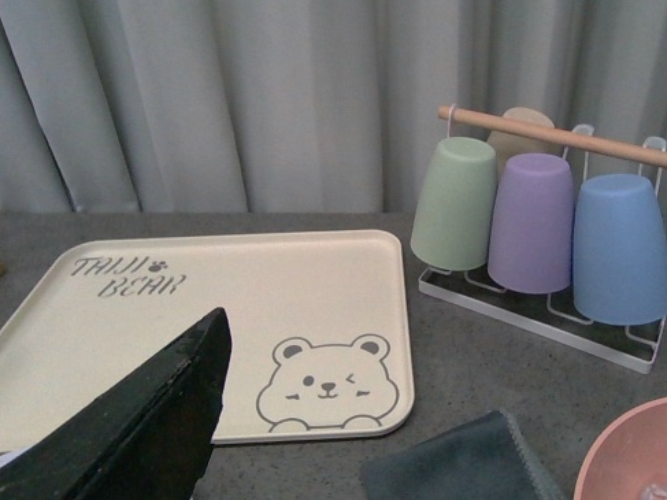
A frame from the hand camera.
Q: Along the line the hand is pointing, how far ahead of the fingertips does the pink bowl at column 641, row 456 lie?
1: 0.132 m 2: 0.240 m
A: 1
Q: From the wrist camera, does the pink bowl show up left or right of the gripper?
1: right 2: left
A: 1
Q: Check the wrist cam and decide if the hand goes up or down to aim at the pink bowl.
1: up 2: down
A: 2
